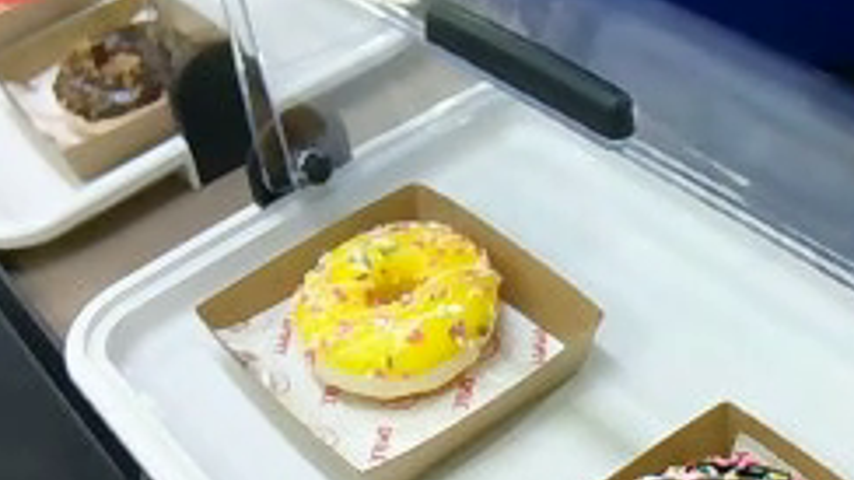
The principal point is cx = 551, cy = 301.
[request] Give me the signed offset of the yellow donut from the camera along each of the axes x right, y up, z backward, in cm.
[reply] [-6.6, -0.3, -54.4]
